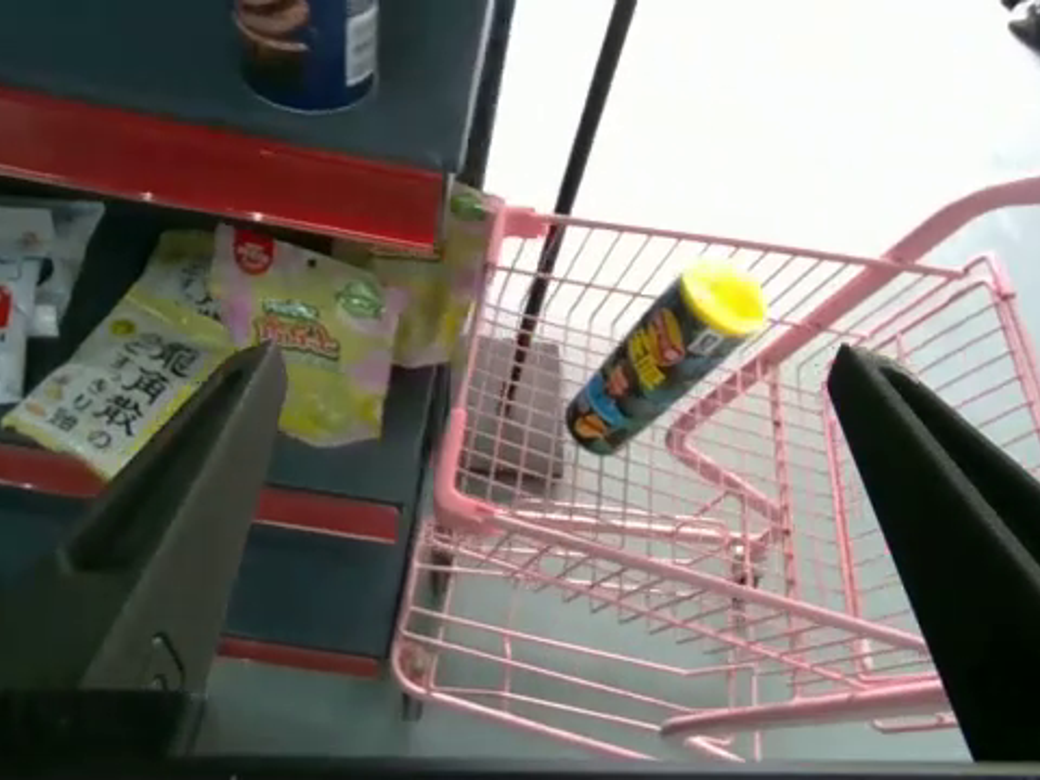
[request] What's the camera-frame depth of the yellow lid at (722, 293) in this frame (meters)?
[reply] 0.509 meters
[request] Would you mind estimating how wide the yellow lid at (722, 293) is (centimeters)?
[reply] 6.4 centimeters
